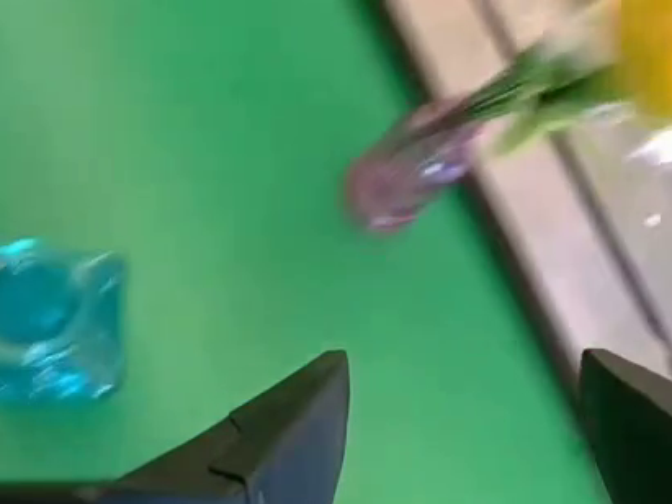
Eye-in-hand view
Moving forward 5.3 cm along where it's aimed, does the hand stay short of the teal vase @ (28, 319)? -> yes
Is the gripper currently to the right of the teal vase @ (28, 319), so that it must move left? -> yes
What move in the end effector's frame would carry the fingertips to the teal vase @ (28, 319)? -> left: 16.1 cm; down: 2.7 cm; forward: 9.4 cm
